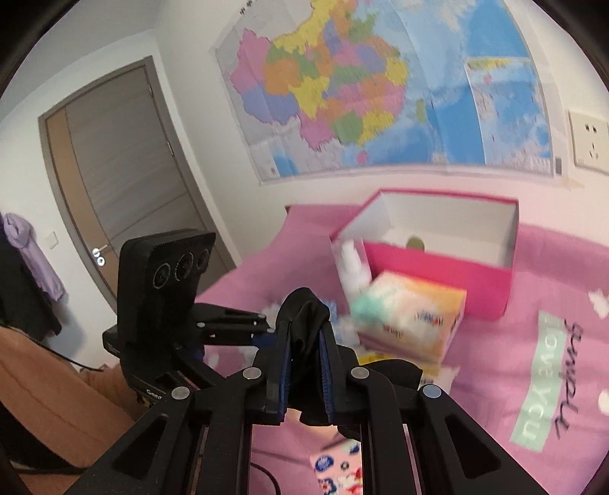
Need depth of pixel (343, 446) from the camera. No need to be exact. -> About 17 cm
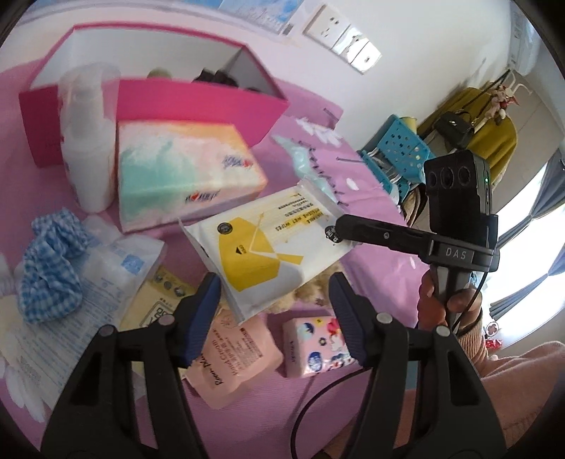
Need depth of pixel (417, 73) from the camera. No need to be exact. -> About 51 cm
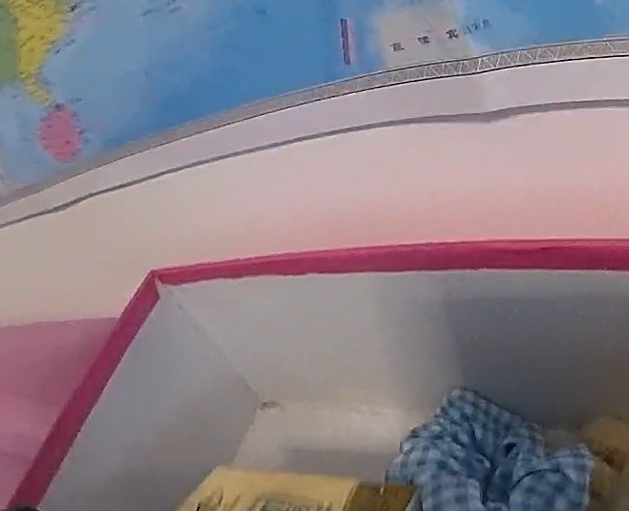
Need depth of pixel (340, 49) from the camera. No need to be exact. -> About 19 cm
